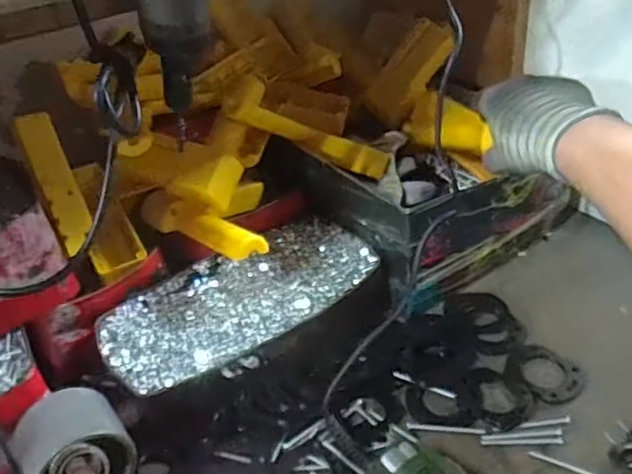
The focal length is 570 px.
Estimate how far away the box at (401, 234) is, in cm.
57.6
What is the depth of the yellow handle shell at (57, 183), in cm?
44.0
